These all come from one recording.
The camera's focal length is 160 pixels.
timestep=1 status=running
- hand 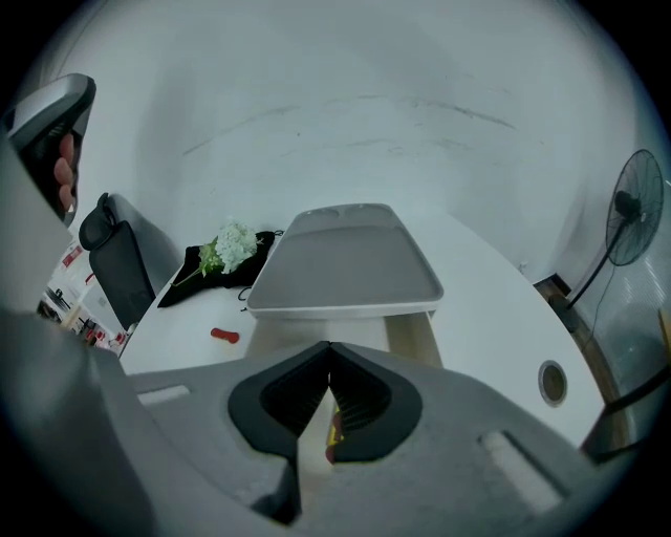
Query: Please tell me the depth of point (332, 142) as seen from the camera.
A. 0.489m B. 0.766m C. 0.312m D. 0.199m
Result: C.
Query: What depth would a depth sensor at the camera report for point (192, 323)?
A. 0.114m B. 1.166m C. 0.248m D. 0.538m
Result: C.
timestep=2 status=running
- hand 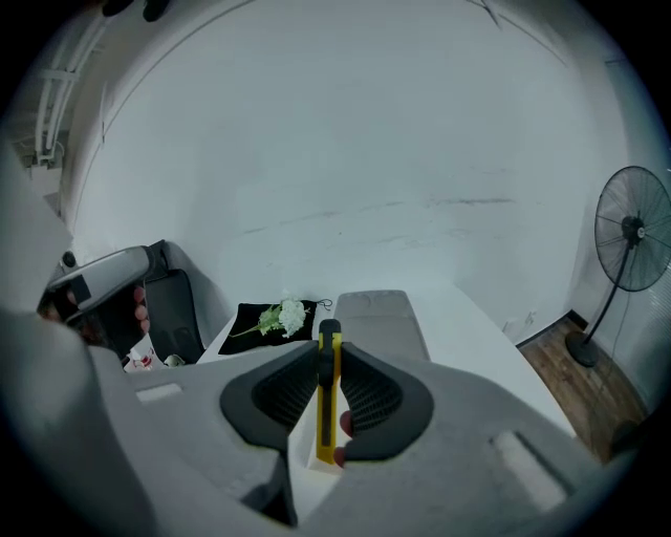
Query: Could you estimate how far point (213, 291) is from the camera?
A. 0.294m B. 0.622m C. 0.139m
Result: B.
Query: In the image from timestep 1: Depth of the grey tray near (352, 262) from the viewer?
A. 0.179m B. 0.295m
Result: A.
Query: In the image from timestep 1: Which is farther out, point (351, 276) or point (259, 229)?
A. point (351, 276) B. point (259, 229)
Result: B.
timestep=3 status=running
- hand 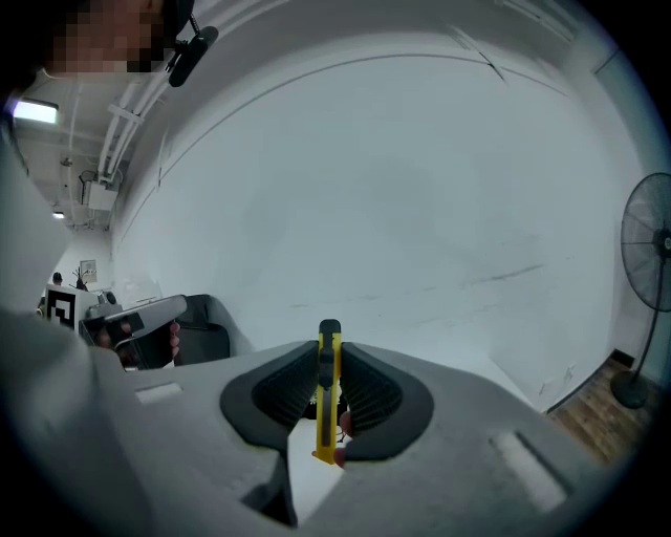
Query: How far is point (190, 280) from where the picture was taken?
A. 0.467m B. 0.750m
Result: B.
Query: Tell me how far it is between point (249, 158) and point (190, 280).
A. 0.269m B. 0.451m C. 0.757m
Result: C.
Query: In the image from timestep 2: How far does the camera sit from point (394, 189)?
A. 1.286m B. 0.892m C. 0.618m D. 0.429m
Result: D.
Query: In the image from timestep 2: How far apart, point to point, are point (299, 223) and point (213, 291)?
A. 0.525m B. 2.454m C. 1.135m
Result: A.
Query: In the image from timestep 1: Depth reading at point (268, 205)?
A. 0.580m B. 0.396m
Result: B.
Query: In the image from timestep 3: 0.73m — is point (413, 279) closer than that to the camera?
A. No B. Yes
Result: B.
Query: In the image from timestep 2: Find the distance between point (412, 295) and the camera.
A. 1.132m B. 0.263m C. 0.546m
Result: C.
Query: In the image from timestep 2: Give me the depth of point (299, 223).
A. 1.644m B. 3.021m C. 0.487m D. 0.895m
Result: C.
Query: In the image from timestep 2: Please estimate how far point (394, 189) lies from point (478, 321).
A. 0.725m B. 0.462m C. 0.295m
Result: B.
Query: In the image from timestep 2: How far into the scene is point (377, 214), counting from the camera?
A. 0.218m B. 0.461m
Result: B.
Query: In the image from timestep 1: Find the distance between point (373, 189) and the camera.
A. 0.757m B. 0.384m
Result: B.
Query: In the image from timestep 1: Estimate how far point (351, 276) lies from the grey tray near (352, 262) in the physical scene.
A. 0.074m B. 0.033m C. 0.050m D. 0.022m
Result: D.
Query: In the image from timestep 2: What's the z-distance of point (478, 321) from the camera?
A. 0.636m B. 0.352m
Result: B.
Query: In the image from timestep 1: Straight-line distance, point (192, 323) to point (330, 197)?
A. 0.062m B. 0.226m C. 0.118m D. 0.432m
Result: D.
